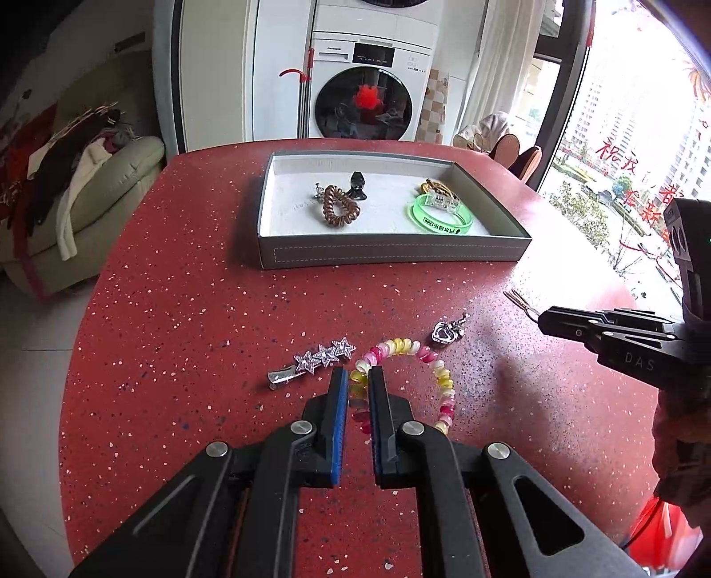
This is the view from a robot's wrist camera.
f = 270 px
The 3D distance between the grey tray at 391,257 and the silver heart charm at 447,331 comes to 8.6cm.
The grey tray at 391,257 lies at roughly 24.7cm from the camera.
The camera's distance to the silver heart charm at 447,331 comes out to 20.5cm.
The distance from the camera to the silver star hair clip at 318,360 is 17.3cm.
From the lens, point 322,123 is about 113.8cm away.
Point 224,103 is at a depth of 74.4cm.
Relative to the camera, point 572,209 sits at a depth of 325.6cm.
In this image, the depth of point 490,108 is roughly 99.0cm.
